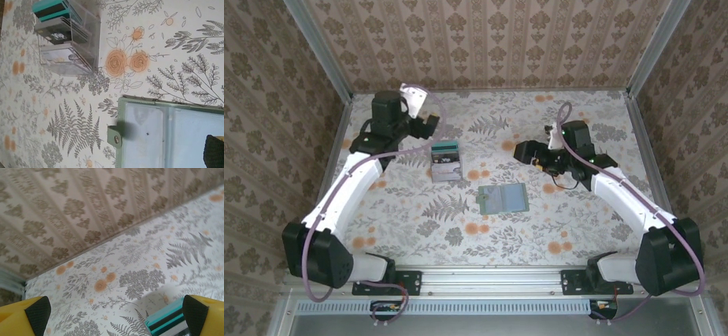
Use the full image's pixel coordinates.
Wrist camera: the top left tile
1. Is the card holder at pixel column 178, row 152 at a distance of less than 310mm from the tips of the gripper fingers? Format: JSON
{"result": true}
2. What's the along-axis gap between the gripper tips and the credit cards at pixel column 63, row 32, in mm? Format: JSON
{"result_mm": 262}
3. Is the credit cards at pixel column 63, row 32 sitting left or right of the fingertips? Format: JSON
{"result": "left"}
